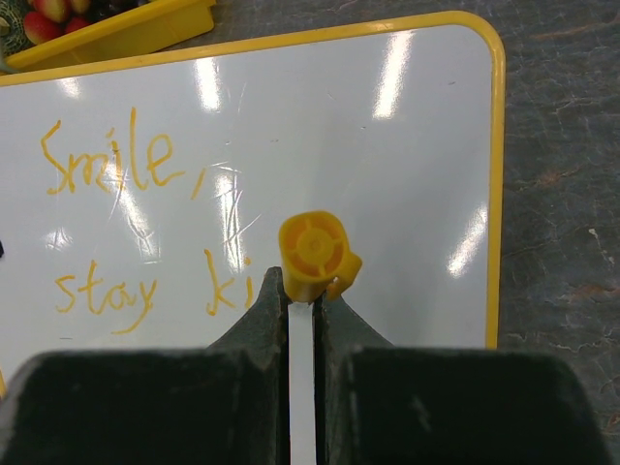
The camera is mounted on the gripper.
| point (232, 100) camera range | 20.1 centimeters |
| point (532, 155) depth | 33.7 centimeters |
| camera distance point (266, 59) minus point (67, 438) | 16.2 centimeters |
| shallower of point (164, 67) and point (568, 272) | point (164, 67) |
| camera depth of point (401, 301) | 20.4 centimeters |
| point (532, 155)–point (568, 272) distance | 11.0 centimeters |
